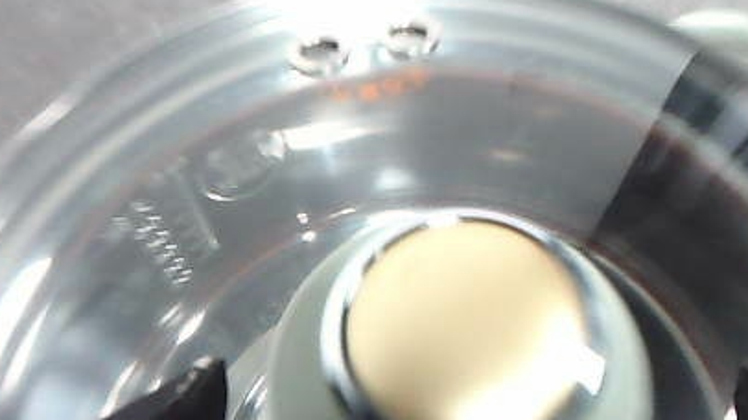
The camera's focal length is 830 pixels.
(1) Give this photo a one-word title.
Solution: Lid
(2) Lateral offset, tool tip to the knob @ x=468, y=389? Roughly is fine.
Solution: 3 mm left
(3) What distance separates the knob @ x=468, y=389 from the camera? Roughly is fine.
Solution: 135 mm
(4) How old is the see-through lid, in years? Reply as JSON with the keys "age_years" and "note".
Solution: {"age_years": null, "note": "can't tell from the photo"}
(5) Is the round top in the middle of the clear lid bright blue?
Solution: No, it's a pale gold or cream.
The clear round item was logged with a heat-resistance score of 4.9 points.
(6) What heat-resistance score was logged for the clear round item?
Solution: 4.9 points
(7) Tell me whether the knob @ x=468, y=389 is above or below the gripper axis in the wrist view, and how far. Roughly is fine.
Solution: 2 mm down
